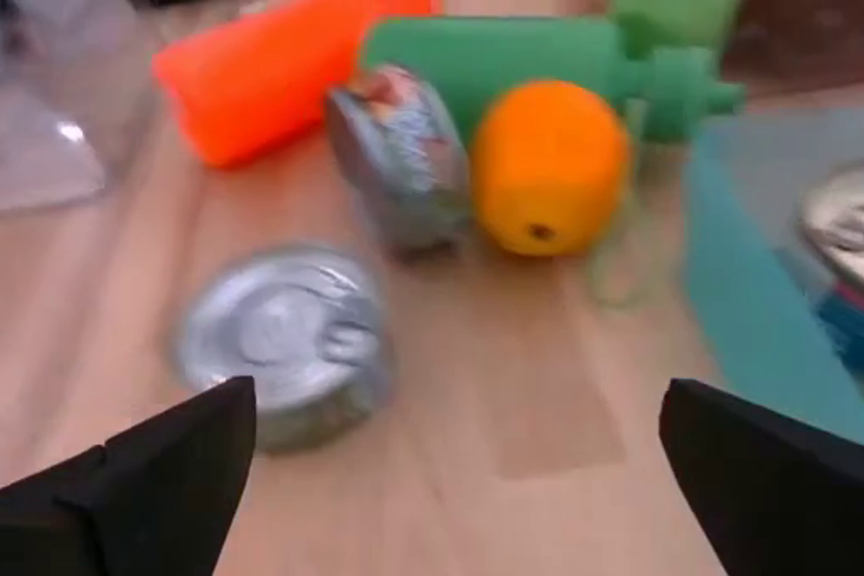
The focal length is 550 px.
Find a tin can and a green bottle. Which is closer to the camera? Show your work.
Tin can: pixel (398, 150), depth ≈ 22.3 cm
Green bottle: pixel (477, 56), depth ≈ 26.6 cm
Compare the depths: 22.3 < 26.6
Answer: tin can
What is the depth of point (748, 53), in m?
0.32
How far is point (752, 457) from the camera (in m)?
0.08
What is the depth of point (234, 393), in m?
0.10
